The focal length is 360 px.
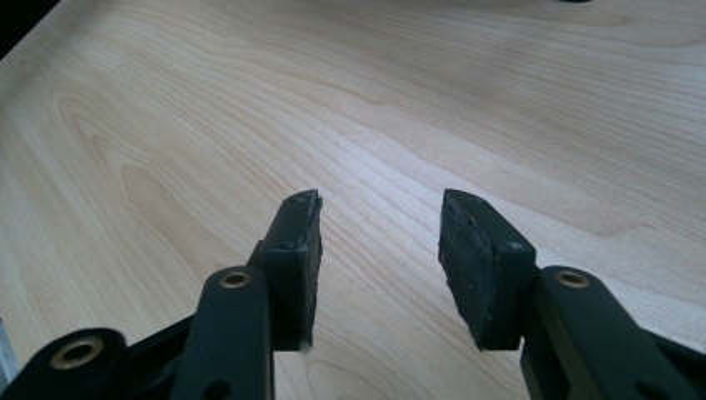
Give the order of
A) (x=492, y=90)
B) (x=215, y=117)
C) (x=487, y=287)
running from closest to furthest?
(x=487, y=287)
(x=492, y=90)
(x=215, y=117)

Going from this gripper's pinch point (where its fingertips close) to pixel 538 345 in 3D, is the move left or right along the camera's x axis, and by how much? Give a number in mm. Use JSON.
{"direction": "right", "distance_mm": 27}

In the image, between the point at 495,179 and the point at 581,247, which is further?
the point at 495,179

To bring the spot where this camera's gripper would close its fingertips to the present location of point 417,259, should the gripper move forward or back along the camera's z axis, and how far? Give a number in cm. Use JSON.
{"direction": "forward", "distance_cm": 5.3}

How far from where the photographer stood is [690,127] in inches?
5.88

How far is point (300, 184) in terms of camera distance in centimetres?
20.4

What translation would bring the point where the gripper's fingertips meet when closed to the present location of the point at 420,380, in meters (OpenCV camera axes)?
(0.019, 0.066, 0.032)

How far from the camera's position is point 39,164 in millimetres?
304

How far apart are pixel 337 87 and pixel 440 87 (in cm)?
6.4

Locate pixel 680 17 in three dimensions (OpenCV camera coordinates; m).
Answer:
(0.154, -0.086, 0.170)

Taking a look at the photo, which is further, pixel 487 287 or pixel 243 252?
pixel 243 252

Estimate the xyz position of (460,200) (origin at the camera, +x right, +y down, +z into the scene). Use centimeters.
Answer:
(2.8, 0.0, 9.3)

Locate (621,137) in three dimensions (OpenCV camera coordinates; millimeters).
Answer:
(118, -27, 157)

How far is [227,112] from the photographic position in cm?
25.0

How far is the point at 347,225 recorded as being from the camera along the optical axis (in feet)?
0.603

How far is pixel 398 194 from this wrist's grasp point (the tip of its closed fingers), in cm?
7.1

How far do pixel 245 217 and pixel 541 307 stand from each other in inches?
6.71

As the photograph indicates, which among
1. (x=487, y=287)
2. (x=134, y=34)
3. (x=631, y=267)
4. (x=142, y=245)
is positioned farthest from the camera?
(x=134, y=34)

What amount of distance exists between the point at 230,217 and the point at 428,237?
115mm

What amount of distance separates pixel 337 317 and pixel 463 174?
0.296ft

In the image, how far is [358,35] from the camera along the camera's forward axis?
237mm

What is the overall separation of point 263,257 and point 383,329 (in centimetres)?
10.2

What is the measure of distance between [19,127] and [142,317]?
276 mm

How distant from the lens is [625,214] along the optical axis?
0.474 feet

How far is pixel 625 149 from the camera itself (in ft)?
0.506

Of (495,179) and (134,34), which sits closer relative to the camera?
(495,179)

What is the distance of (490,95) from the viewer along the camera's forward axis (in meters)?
0.187
